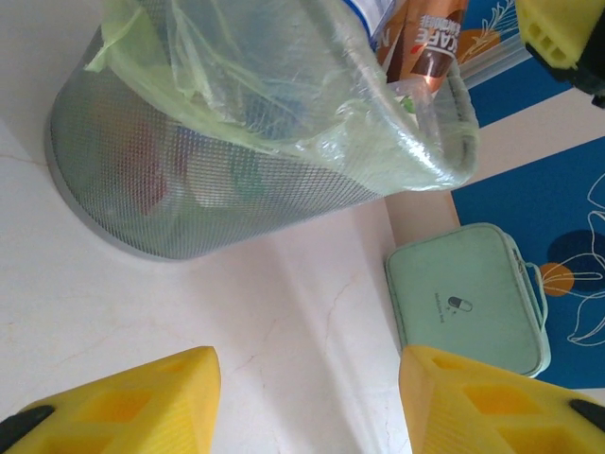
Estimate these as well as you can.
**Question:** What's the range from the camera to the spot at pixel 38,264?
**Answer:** roughly 28.5cm

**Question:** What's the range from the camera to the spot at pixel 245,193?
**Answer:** roughly 23.8cm

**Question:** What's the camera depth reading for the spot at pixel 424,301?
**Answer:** roughly 66.9cm

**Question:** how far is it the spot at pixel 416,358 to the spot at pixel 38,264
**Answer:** roughly 30.7cm

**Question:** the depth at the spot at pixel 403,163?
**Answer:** roughly 18.5cm

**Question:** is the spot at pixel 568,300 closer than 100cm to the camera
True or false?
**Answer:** true

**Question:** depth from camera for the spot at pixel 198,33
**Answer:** roughly 15.5cm

